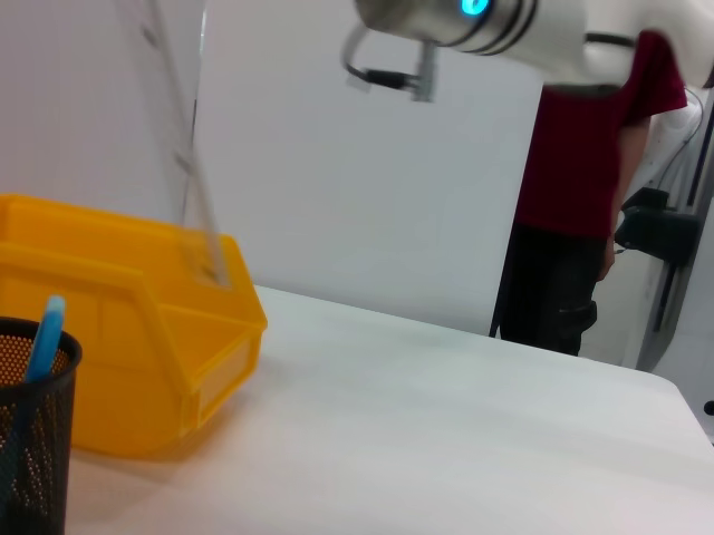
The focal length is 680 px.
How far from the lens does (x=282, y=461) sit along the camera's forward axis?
43.8 centimetres

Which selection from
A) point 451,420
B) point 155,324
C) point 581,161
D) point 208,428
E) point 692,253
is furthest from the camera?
point 692,253

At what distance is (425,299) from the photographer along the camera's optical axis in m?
0.822

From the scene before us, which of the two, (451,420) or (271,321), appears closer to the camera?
(451,420)

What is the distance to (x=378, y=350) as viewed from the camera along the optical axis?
675 millimetres

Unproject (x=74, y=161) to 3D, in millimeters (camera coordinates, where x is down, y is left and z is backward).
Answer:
(-121, 302, -753)

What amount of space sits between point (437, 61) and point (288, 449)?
48.7 cm

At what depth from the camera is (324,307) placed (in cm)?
79.3

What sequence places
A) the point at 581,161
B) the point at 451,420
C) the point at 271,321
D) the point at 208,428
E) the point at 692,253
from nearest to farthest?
the point at 208,428 < the point at 451,420 < the point at 271,321 < the point at 581,161 < the point at 692,253

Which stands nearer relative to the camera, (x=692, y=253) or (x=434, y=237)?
(x=434, y=237)

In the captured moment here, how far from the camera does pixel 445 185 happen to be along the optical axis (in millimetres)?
788

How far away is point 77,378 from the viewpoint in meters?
0.393

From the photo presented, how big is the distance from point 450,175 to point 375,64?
0.152 metres

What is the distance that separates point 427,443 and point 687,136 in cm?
162.8

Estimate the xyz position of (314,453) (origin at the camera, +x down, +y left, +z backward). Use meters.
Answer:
(0.122, 0.024, -0.456)

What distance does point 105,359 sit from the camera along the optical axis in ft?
1.262

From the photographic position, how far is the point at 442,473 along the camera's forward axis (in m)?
0.456

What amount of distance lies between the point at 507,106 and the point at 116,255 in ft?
1.511

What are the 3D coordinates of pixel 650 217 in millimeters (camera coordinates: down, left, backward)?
(-146, -833, -1894)

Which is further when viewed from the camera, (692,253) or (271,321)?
(692,253)

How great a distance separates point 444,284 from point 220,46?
1.273 feet

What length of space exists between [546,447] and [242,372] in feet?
0.777

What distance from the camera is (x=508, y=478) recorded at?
0.464 metres
